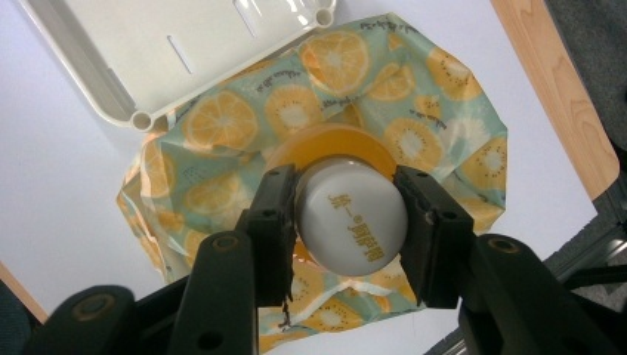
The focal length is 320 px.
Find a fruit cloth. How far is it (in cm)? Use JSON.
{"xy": [367, 77], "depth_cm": 23.8}
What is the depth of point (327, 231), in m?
0.085
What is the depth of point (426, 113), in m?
0.253
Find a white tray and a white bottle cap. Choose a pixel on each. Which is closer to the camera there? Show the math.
White tray: pixel (147, 51), depth ≈ 26.6 cm
White bottle cap: pixel (351, 213), depth ≈ 8.6 cm
Compare the depths: 8.6 < 26.6
Closer: white bottle cap
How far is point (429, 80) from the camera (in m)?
0.251
